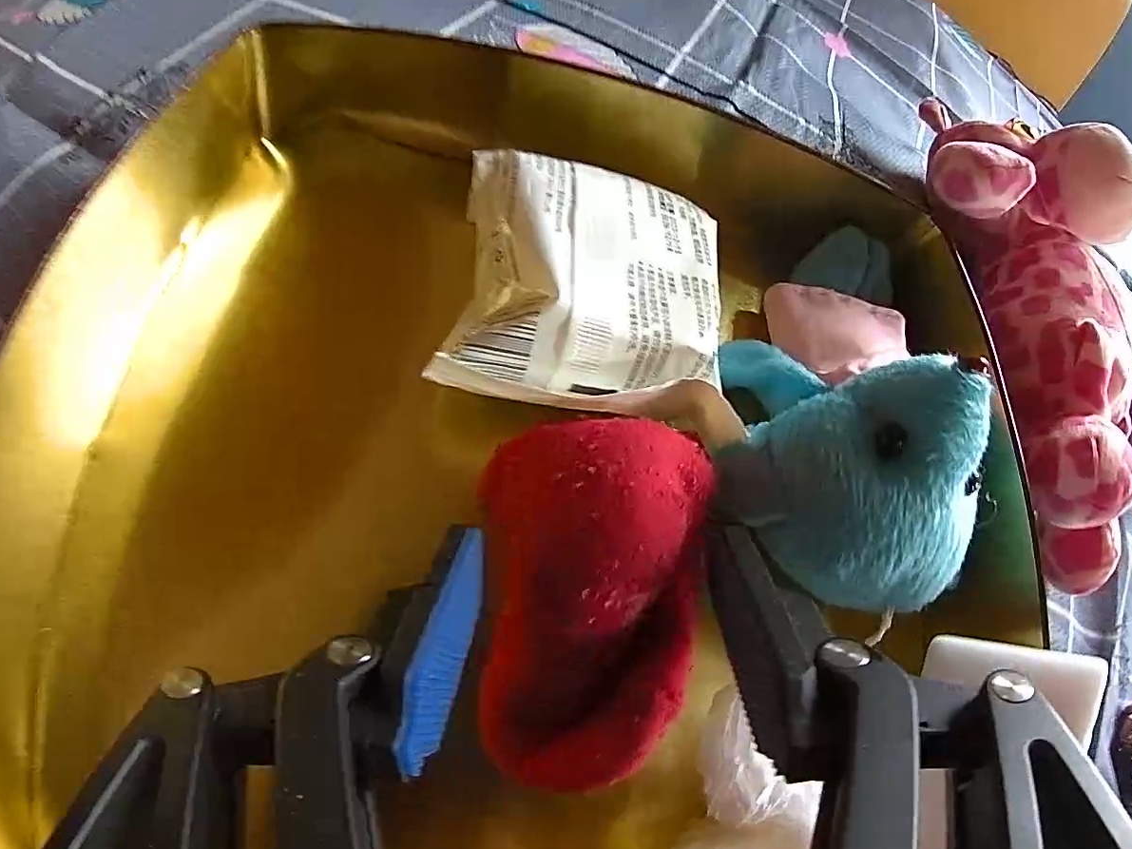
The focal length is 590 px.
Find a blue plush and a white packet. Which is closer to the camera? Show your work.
Blue plush: pixel (854, 483), depth ≈ 12.5 cm
White packet: pixel (596, 285), depth ≈ 14.6 cm
Compare the depths: 12.5 < 14.6
Closer: blue plush
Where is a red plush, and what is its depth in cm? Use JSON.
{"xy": [596, 509], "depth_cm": 11.8}
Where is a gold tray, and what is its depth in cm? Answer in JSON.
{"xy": [210, 449], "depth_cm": 13.3}
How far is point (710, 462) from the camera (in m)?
0.139
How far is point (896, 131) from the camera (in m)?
0.355
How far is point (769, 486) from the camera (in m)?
0.136
